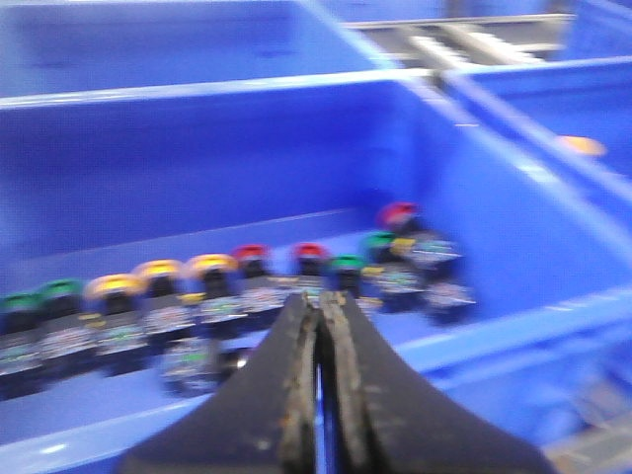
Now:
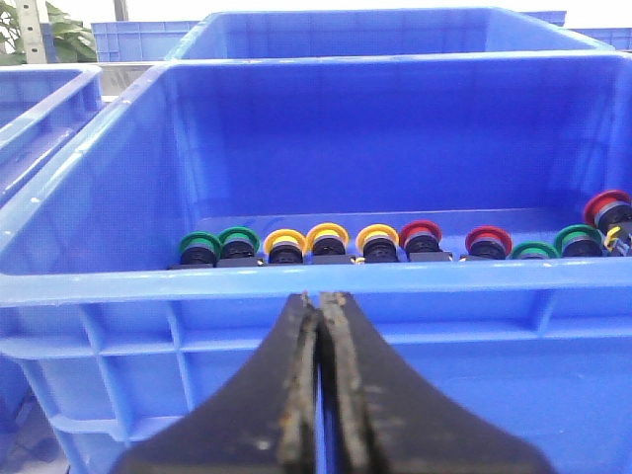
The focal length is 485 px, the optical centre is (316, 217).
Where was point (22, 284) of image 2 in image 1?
out of view
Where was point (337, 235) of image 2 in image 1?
[170, 271]
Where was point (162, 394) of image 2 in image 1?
out of view
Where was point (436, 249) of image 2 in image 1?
[265, 271]
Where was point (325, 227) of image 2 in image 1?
[156, 265]
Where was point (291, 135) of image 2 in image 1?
[105, 171]
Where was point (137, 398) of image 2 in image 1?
out of view
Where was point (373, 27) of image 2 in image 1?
[181, 20]
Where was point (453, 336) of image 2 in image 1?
hidden
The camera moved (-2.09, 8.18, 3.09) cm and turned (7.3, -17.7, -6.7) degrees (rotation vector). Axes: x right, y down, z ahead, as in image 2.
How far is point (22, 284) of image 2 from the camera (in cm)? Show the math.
Match in image 1: out of view, so can't triangulate
Depth by eye ≈ 16.5 cm
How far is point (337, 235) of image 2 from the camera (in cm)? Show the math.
Match in image 1: (170, 271)
Lens distortion: small
With the camera's turn undone = (170, 271) rotated by (-7.3, 17.7, 6.7) degrees = (314, 323)
Shift in y = 323 - 235 = 88 px
Pixels from centre = 323 - 217 = 106 px
Depth = (focal length · move down - pixels from centre · move ahead) / shift = (485 · 8.18 - 106 · 3.09) / 88 = (3967.3 - 327.54) / 88 = 3639.76 / 88 = 41.4 cm
